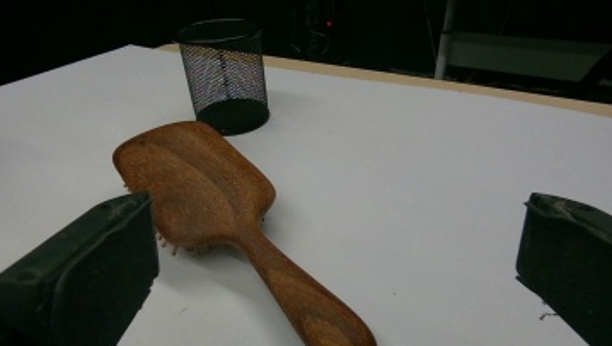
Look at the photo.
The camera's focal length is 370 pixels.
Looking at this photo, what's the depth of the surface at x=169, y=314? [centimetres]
The image puts the surface at x=169, y=314 at a depth of 21.2 centimeters.
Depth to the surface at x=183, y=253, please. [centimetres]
Relative to the camera, the surface at x=183, y=253 sits at a depth of 25.1 centimeters.
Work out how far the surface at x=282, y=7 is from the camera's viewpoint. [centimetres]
The estimated depth of the surface at x=282, y=7 from the camera is 185.1 centimeters.
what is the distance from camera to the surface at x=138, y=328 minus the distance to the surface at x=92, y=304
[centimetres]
Relative to the camera, the surface at x=138, y=328 is deeper than the surface at x=92, y=304 by 14.4 centimeters.
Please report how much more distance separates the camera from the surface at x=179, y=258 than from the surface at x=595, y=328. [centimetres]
In this image, the surface at x=179, y=258 is behind the surface at x=595, y=328 by roughly 17.9 centimeters.
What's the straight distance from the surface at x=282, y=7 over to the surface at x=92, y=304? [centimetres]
The direct distance between the surface at x=282, y=7 and the surface at x=92, y=304 works out to 198.0 centimeters.
